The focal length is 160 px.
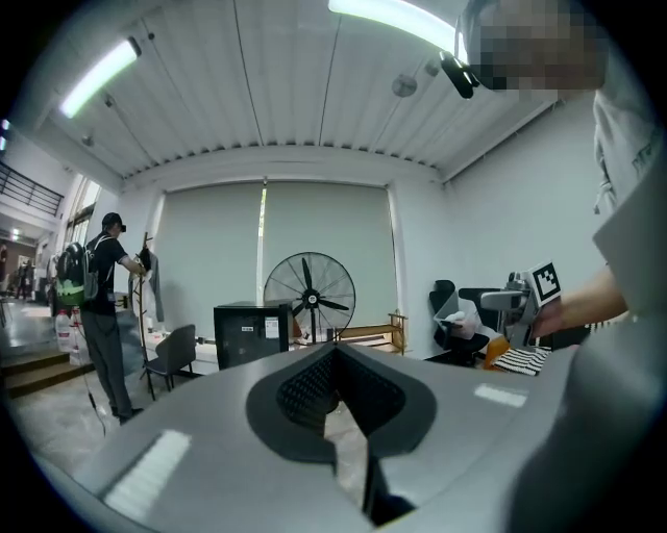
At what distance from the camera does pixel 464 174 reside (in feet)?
5.70

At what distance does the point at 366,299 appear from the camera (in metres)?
1.83

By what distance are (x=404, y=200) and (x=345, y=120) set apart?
1233mm

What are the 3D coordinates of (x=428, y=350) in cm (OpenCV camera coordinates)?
(123.9, 110.4, 169.6)

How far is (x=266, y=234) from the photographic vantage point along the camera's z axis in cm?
177.9

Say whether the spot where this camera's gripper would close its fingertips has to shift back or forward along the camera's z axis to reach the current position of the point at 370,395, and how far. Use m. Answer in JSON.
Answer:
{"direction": "back", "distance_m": 0.042}

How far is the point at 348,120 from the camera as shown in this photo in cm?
133.9

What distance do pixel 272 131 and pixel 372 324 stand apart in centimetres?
256.3

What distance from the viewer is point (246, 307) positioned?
27.37 inches

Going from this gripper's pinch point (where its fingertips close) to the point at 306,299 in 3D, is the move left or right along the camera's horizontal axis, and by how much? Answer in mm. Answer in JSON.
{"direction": "left", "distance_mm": 210}

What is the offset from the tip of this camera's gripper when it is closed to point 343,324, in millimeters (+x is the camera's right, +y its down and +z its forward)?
(84, 455, 1181)

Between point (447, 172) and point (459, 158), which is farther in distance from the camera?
point (447, 172)

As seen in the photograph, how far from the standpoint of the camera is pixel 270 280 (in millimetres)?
1163

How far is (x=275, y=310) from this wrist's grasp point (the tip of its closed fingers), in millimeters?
681

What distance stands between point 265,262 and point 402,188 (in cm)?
203.9

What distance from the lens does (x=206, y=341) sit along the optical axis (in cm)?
150.3

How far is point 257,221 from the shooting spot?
178.8 cm

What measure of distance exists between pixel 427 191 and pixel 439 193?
0.25 meters

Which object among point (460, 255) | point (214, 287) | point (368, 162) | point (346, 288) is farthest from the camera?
point (460, 255)

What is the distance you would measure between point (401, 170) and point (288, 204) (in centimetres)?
160.2

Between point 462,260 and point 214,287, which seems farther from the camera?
point 462,260

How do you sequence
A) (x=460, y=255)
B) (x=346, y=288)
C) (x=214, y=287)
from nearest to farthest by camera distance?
(x=346, y=288), (x=214, y=287), (x=460, y=255)

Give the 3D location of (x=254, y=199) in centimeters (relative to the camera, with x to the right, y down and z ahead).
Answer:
(-99.5, -84.3, 181.5)

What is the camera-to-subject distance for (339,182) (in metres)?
2.01

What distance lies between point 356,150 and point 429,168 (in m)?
1.22

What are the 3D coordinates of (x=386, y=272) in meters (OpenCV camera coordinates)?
(0.680, 0.093, 1.937)
